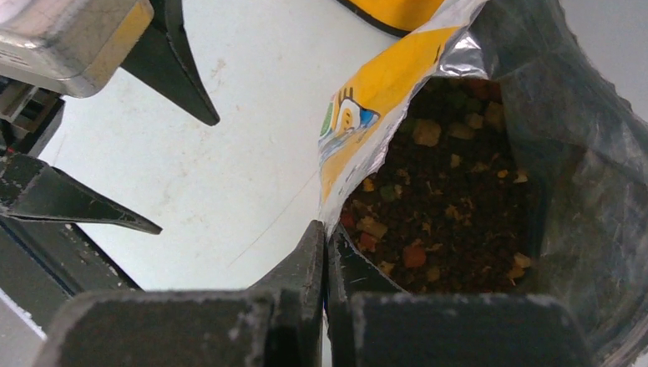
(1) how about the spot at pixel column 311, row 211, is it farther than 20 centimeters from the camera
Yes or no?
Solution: yes
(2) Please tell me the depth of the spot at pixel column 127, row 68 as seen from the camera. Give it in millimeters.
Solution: ~241 millimeters
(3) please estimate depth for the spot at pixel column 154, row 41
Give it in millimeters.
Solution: ~205 millimeters
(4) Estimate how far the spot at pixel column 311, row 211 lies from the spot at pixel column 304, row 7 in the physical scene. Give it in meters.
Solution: ~0.238 meters
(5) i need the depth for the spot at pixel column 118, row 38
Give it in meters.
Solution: ~0.110 meters
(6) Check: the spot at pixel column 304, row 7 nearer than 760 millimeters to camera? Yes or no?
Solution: yes
